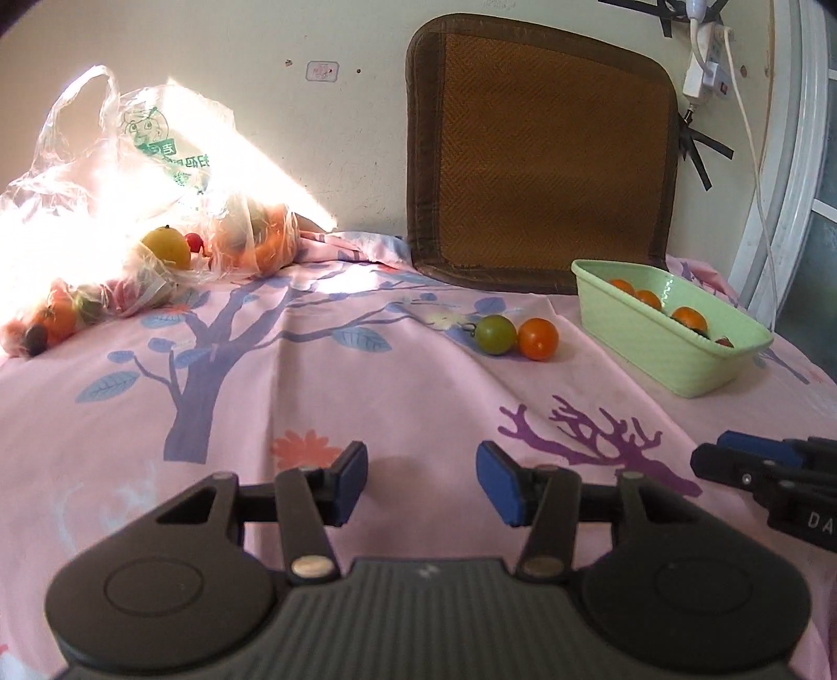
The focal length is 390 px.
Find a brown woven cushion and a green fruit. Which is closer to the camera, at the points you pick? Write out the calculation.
Brown woven cushion: pixel (542, 138), depth ≈ 38.6 cm
Green fruit: pixel (495, 333), depth ≈ 24.6 cm
Comparison: 24.6 < 38.6
Answer: green fruit
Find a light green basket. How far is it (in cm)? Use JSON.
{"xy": [681, 360], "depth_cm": 22.9}
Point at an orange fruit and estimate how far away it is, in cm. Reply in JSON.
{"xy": [690, 317], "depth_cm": 30.8}
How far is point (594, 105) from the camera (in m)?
0.366
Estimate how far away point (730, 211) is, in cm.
50.1
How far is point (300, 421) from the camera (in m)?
0.180
